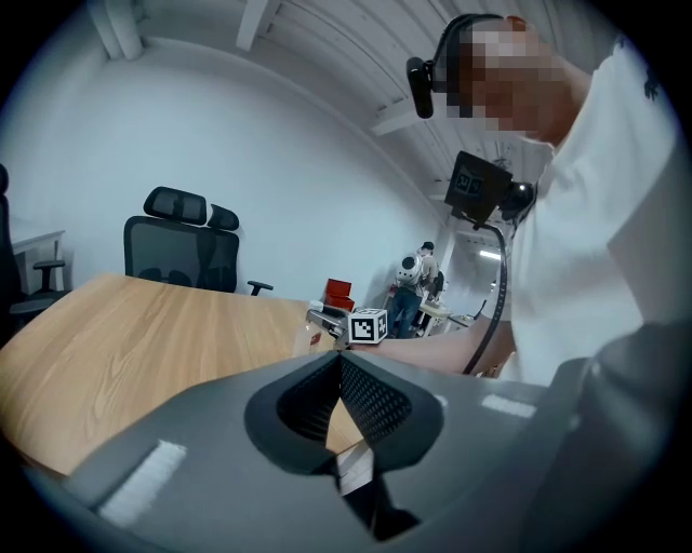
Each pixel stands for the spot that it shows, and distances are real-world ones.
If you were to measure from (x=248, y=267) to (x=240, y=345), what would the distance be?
1.018m

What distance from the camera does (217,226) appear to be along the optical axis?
0.889 metres

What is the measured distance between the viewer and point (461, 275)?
12.632 ft

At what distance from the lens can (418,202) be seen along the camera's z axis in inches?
90.72

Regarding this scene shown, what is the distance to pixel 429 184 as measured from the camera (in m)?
2.200

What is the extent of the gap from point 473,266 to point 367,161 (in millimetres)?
3969

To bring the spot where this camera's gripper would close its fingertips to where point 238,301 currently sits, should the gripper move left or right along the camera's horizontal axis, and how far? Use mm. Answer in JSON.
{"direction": "left", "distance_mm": 460}

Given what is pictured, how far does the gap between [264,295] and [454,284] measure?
4.458 m

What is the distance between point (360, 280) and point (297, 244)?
938 millimetres

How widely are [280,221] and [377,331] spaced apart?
1.254 metres

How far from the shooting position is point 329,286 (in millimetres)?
1748

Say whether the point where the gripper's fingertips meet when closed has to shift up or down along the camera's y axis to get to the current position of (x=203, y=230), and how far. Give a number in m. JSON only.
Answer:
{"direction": "up", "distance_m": 0.291}

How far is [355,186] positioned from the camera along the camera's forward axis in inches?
62.06

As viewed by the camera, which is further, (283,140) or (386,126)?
(386,126)

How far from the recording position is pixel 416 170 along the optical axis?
193.3 cm

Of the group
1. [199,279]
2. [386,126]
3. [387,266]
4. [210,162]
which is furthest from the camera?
[387,266]

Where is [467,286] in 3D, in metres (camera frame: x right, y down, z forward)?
(3.280, 0.307, 3.785)

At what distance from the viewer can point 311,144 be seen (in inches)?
46.63

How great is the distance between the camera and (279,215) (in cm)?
125.3

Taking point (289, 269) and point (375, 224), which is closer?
point (289, 269)

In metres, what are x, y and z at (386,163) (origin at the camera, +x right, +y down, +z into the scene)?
(0.497, -1.350, 1.715)

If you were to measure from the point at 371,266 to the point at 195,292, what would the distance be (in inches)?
72.10

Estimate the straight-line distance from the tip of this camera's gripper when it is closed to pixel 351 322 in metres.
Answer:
0.244

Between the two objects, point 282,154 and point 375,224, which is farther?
point 375,224

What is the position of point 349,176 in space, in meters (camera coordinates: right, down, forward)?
(0.046, -1.001, 1.504)

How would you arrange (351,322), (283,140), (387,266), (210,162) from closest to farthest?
(351,322) → (210,162) → (283,140) → (387,266)

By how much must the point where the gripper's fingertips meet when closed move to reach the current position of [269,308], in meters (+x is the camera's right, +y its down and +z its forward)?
(-0.338, 0.092, 0.562)
